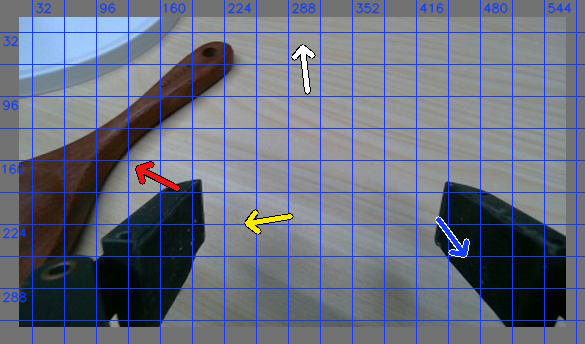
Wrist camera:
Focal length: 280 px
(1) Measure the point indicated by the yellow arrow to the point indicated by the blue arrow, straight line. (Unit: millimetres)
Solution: 85 millimeters
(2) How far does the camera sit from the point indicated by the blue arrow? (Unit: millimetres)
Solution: 80 millimeters
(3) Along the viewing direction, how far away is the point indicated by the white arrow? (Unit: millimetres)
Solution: 203 millimeters
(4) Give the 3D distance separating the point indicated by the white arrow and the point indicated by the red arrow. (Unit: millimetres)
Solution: 137 millimeters
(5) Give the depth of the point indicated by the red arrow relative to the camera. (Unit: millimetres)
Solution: 144 millimeters
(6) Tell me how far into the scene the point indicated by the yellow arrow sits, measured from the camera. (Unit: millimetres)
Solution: 129 millimeters
